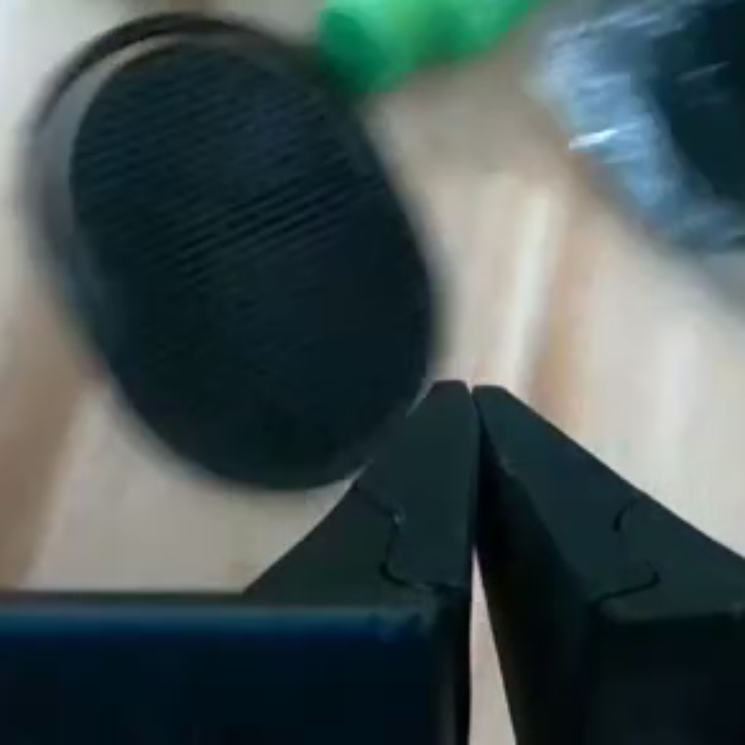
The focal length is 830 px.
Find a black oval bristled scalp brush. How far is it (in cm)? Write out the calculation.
Location: (228, 243)
Endpoints: (79, 325), (389, 176)
Size in the image = sqrt((389 - 79)^2 + (325 - 176)^2) = 344 px
Real size ≈ 7.3 cm
Distance = focal length * real size / size in the image = 830 * 7.3 / 344 = 17.6 cm
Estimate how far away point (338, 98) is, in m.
0.185
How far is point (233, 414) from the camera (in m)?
0.165
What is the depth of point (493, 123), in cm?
20.5
